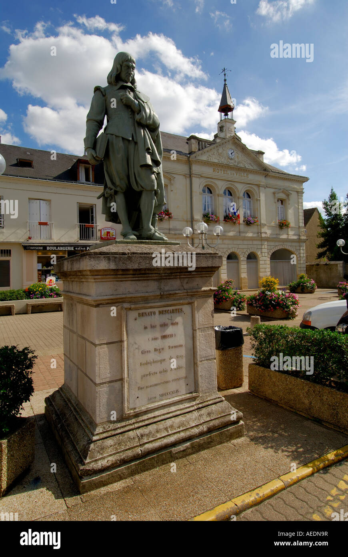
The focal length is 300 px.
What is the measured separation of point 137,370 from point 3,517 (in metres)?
1.53

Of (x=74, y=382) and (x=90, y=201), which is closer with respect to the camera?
(x=74, y=382)

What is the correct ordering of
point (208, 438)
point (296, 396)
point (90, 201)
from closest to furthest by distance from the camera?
point (208, 438) → point (296, 396) → point (90, 201)

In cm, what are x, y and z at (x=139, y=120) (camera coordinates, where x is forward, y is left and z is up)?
(363, 41, 191)

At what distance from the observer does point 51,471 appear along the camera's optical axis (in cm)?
291

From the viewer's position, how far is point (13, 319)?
1420 cm

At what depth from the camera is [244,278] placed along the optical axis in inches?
1015

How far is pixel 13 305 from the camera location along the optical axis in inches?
614

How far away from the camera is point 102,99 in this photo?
372 cm

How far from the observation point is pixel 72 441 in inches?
118

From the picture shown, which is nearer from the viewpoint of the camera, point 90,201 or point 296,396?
point 296,396

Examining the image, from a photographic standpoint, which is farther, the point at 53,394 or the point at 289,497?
the point at 53,394

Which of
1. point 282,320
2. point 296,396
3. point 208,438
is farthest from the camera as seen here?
point 282,320

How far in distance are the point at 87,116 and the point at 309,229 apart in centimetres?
4092

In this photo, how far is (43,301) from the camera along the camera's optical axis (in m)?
16.4

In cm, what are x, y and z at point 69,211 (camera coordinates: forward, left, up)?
(2109, 736, 471)

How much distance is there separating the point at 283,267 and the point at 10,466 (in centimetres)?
2870

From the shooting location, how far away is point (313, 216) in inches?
1565

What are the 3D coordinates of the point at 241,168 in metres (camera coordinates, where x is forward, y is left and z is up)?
(25.98, -5.81, 9.55)

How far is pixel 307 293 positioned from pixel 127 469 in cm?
2194

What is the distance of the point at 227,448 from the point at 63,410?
193 cm

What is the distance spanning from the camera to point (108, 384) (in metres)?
2.91
